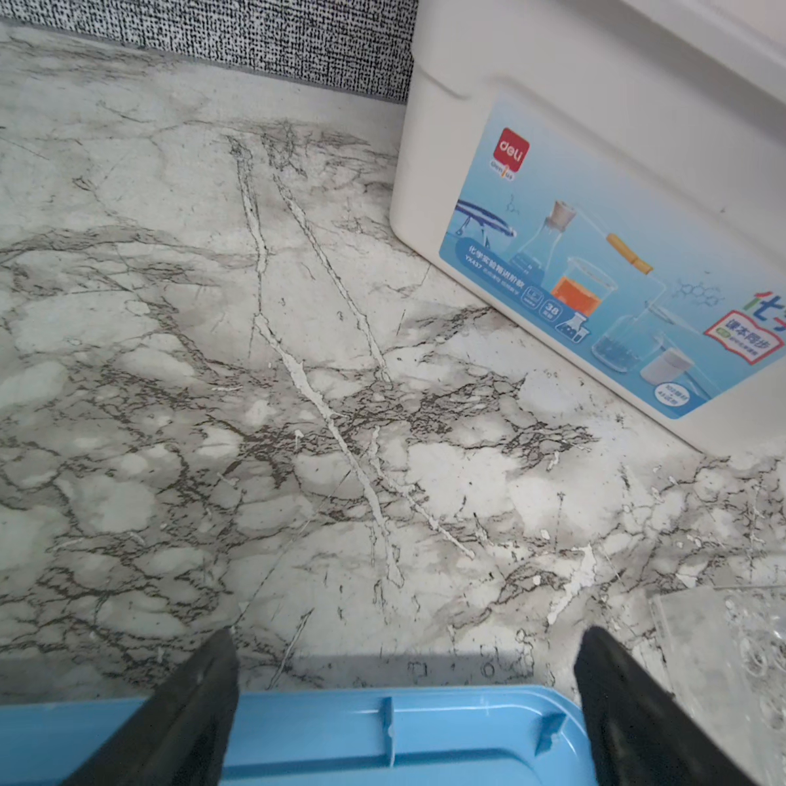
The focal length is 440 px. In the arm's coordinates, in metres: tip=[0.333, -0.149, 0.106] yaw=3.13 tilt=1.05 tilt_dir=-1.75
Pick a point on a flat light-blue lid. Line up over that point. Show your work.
Flat light-blue lid: pixel (405, 739)
Spot straight below the gripper: (333, 678)
Offset right in the picture ≈ 0.029 m
Offset up in the picture ≈ -0.020 m
Picture right, in the arm's axes = (cos(yaw), sin(yaw)) = (cos(3.13), sin(3.13)) = (-1.000, 0.012)
Picture up, in the arm's axes = (-sin(yaw), cos(yaw)) = (-0.012, -1.000)
Move = offset right * picture right + offset up * picture up = 0.029 * (-1.000, 0.012) + (-0.020) * (-0.012, -1.000) = (-0.029, 0.020) m
Goal = tip + move = (0.333, -0.149) + (-0.029, 0.020) = (0.304, -0.129) m
Length of the move = sqrt((-0.029)^2 + 0.020^2) = 0.035 m
Lined up to begin with (within 0.02 m)? 0.035 >= 0.02, so no
